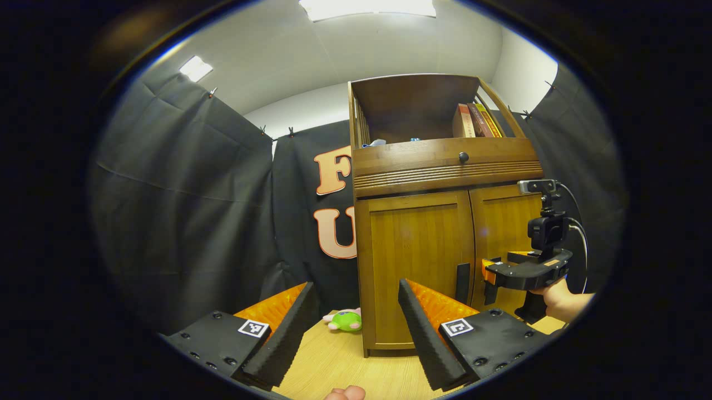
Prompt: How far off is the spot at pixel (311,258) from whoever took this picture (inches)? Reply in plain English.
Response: From where the picture was taken, the spot at pixel (311,258) is about 37.3 in away.

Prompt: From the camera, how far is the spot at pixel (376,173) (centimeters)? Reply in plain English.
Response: The camera is separated from the spot at pixel (376,173) by 44.6 cm.

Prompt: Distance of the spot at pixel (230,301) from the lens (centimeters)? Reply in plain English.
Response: From where the picture was taken, the spot at pixel (230,301) is about 52.3 cm away.

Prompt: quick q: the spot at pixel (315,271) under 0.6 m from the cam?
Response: No.

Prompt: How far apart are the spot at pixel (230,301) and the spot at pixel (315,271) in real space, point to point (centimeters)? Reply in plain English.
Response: The Euclidean distance from the spot at pixel (230,301) to the spot at pixel (315,271) measures 52.6 cm.

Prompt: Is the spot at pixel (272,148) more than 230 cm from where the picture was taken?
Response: No.

